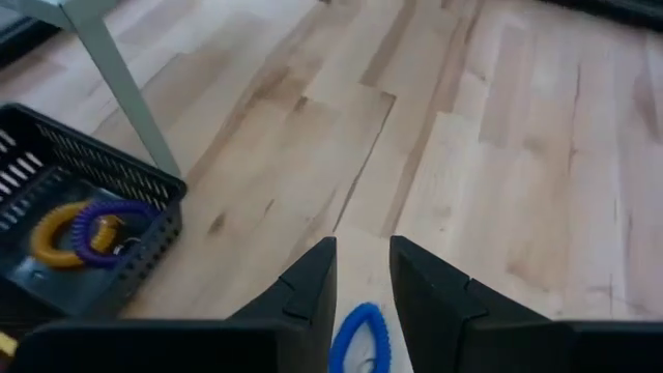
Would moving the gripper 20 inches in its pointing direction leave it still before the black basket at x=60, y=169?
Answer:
no
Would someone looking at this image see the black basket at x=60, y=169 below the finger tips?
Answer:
no
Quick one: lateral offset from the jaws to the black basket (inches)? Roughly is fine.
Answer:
left by 9 inches
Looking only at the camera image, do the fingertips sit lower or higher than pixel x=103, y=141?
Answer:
lower
